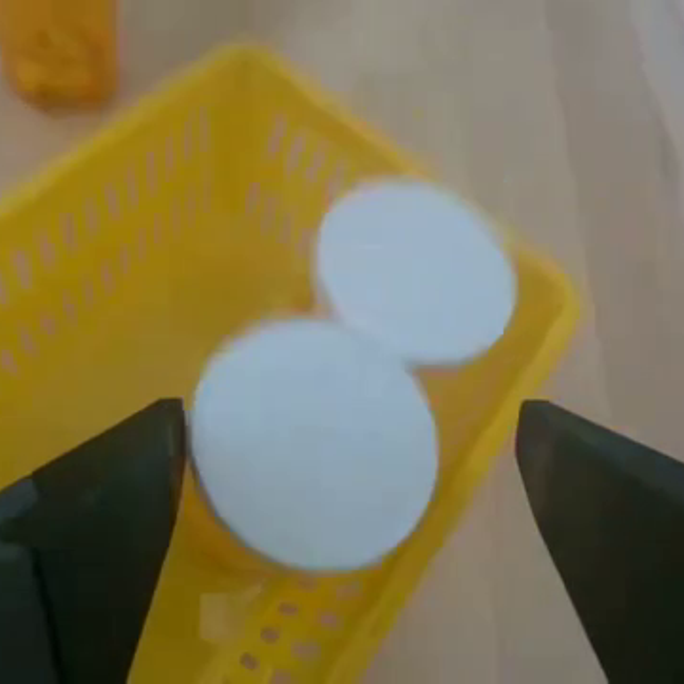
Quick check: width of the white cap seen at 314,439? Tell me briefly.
The white cap seen at 314,439: about 1.7 inches.
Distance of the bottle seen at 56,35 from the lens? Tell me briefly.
It's 7.4 inches away.
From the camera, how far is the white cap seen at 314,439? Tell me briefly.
The white cap seen at 314,439 sits about 4.2 inches away.
